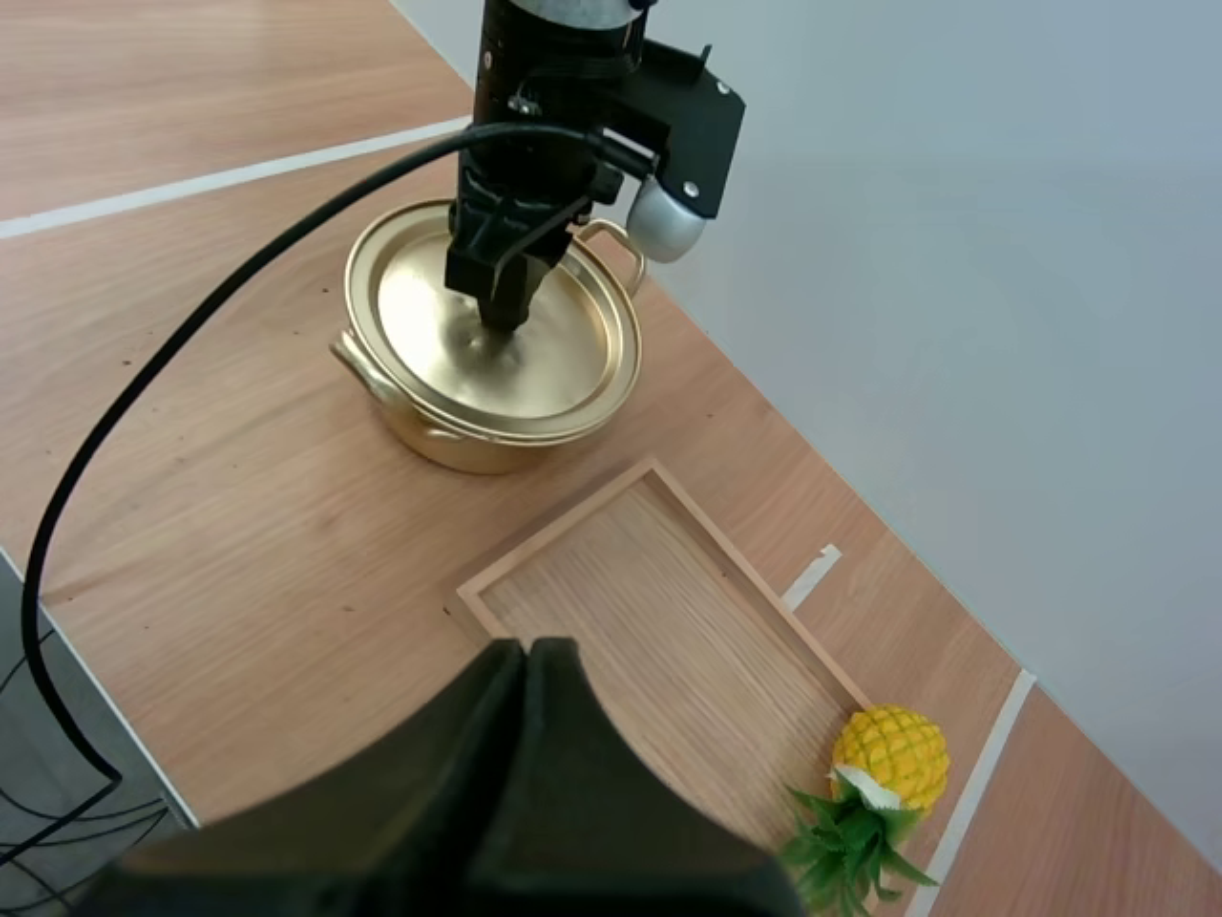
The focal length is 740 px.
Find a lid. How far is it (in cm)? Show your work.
Pixel: (545, 383)
Endpoints: (347, 286), (637, 370)
Apparent size = √((637 − 347)² + (370 − 286)²) = 302 px
Actual size ≈ 16.4 cm
Distance = focal length × actual size / apparent size = 740 × 16.4 / 302 = 40.2 cm
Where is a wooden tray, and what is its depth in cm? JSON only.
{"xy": [718, 688], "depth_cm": 42.0}
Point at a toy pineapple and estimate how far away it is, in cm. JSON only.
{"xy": [888, 755], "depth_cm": 37.7}
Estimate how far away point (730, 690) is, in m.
0.422
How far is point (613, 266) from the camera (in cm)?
58.1
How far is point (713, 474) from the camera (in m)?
0.515
